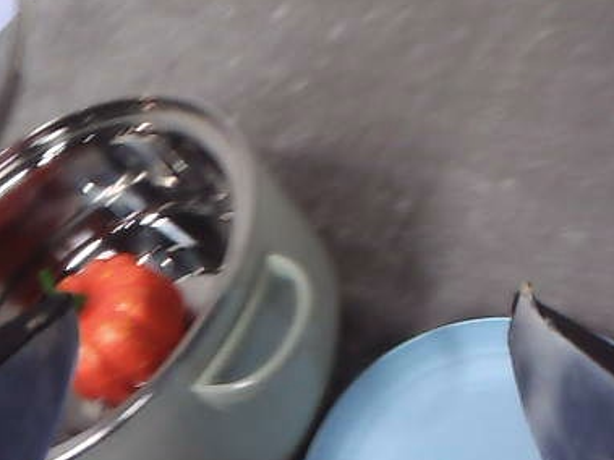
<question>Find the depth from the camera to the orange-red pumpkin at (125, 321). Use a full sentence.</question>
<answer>Seen from the camera, the orange-red pumpkin at (125, 321) lies at a depth of 0.389 meters.</answer>
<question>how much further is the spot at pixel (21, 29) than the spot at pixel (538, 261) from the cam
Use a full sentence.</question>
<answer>Relative to the camera, the spot at pixel (21, 29) is deeper than the spot at pixel (538, 261) by 0.462 meters.</answer>
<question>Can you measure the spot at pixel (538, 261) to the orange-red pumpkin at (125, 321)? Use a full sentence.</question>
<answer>The actual distance between the spot at pixel (538, 261) and the orange-red pumpkin at (125, 321) is close to 0.234 meters.</answer>
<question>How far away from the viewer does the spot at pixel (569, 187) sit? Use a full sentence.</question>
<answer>The distance from the camera to the spot at pixel (569, 187) is 0.446 meters.</answer>
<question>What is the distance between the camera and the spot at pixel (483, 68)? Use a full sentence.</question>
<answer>The spot at pixel (483, 68) lies at roughly 0.534 meters from the camera.</answer>
